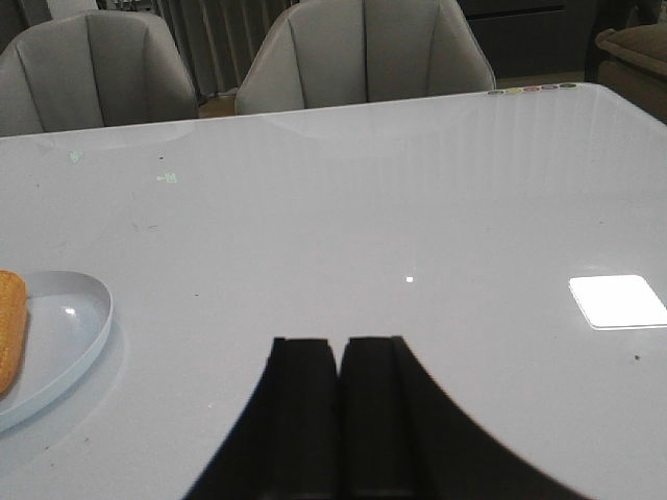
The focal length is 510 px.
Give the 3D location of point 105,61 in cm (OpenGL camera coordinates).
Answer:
(-50.3, 39.5, -116.1)

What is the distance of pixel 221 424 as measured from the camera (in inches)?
12.58

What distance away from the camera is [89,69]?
117.7 centimetres

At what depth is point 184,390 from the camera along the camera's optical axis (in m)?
0.347

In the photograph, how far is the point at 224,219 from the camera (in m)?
0.560

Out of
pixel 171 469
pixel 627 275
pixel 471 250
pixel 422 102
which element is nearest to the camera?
pixel 171 469

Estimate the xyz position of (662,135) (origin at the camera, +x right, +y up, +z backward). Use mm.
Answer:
(403, 124, -627)

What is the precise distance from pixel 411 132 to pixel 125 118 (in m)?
0.745

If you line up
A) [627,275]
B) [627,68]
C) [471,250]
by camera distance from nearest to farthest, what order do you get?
[627,275]
[471,250]
[627,68]

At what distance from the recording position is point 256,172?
0.669 m

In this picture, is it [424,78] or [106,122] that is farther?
[106,122]

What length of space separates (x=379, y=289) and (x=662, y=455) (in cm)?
21.4

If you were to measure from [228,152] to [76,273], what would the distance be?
33.3cm

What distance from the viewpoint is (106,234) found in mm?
558

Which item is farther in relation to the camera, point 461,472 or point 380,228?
point 380,228

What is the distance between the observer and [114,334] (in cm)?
40.8

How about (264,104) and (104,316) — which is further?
(264,104)

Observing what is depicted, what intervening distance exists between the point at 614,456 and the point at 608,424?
0.070ft

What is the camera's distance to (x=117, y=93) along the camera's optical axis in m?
1.171

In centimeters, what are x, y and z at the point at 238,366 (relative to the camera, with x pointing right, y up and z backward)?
(-6.5, -9.0, -36.2)

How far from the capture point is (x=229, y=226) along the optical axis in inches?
21.43

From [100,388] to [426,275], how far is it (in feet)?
0.855

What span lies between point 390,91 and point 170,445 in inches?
33.69
